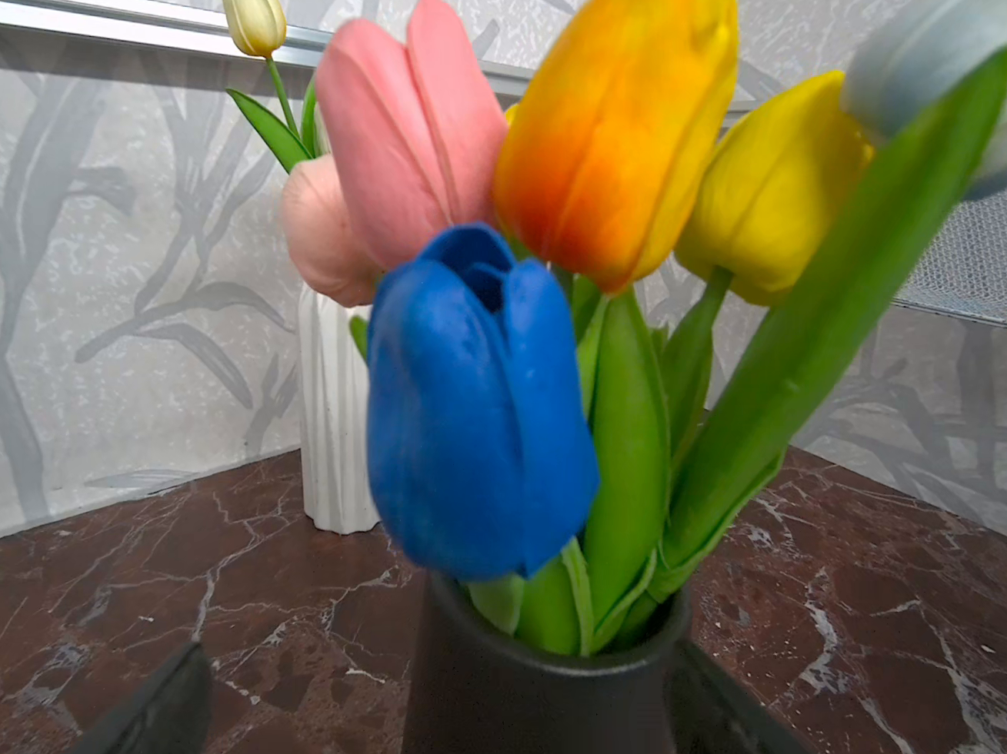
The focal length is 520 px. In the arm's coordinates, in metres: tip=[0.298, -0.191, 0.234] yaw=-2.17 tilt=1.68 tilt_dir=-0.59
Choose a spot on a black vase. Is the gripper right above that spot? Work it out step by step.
Black vase: pixel (533, 740)
Spot straight below the gripper: (433, 675)
Error right in the picture ≈ 0.024 m
Error up in the picture ≈ 0.013 m (measured in the arm's xy plane; from this camera angle, the point appears below the landing spot)
Picture right, in the arm's axes = (cos(yaw), sin(yaw)) = (cos(-2.17), sin(-2.17)) = (-0.564, -0.826)
Picture up, in the arm's axes = (-sin(yaw), cos(yaw)) = (0.826, -0.564)
Move = error right × picture right + error up × picture up = 0.024 × (-0.564, -0.826) + 0.013 × (0.826, -0.564) = (-0.003, -0.027) m
Target = tip + move = (0.298, -0.191) + (-0.003, -0.027) = (0.295, -0.218) m
Length of the move = √((-0.003)² + (-0.027)²) = 0.027 m
Lined up (within 0.02 m)? 0.027 ≥ 0.02, so no
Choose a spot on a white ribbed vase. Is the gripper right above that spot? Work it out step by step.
White ribbed vase: pixel (333, 429)
Spot straight below the gripper: (433, 675)
Error right in the picture ≈ -0.080 m
Error up in the picture ≈ 0.319 m
Picture right, in the arm's axes = (cos(yaw), sin(yaw)) = (cos(-2.17), sin(-2.17)) = (-0.564, -0.826)
Picture up, in the arm's axes = (-sin(yaw), cos(yaw)) = (0.826, -0.564)
Move = error right × picture right + error up × picture up = -0.080 × (-0.564, -0.826) + 0.319 × (0.826, -0.564) = (0.309, -0.114) m
Target = tip + move = (0.298, -0.191) + (0.309, -0.114) = (0.607, -0.305) m
Length of the move = √(0.309² + (-0.114)²) = 0.329 m
Lined up (within 0.02 m)? 0.329 ≥ 0.02, so no
